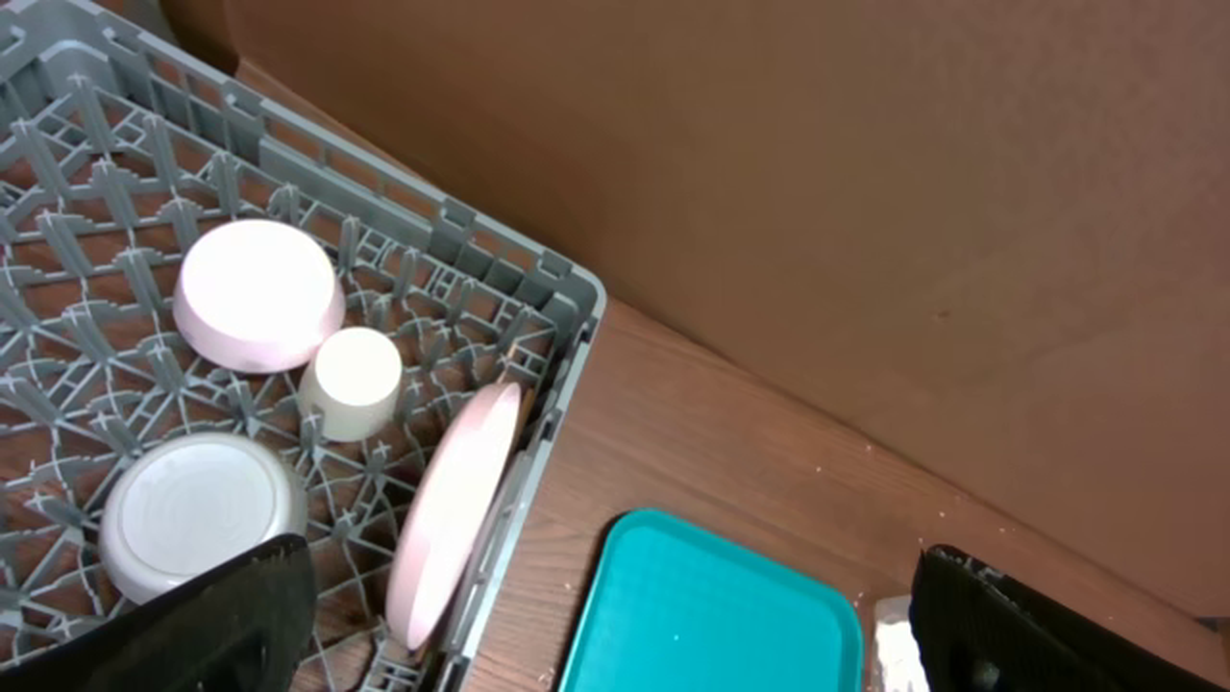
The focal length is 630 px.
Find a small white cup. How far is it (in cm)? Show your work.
Location: (352, 375)
Edge pixels: (305, 372), (396, 395)
Size in the image = sqrt((396 - 305)^2 + (395 - 372)^2) = 94 px
Real size: about 6.2 cm
Depth = focal length * real size / size in the image = 630 * 6.2 / 94 = 41.6 cm
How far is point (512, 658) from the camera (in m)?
0.511
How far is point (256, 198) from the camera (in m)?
0.556
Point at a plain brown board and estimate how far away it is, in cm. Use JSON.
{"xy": [894, 189], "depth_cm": 44.5}
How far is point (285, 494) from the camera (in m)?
0.406
